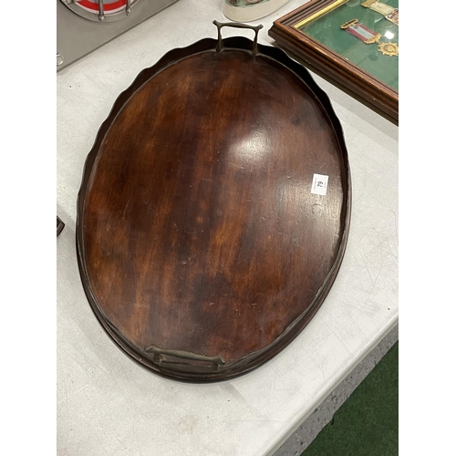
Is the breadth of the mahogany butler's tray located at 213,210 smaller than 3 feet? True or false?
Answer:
True.
